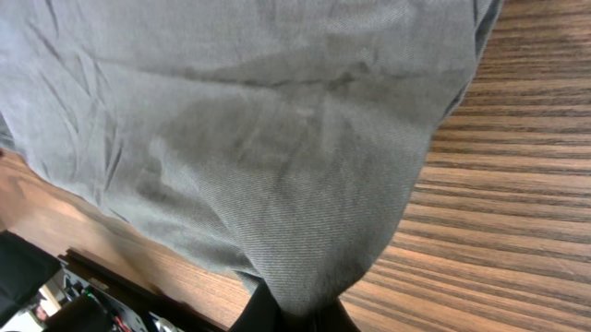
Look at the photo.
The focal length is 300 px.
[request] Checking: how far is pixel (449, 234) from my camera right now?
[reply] 125mm
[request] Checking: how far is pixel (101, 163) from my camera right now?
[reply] 256mm
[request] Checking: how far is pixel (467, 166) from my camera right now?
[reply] 110mm
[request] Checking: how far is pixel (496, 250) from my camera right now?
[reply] 118mm
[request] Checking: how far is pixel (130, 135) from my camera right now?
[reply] 220mm
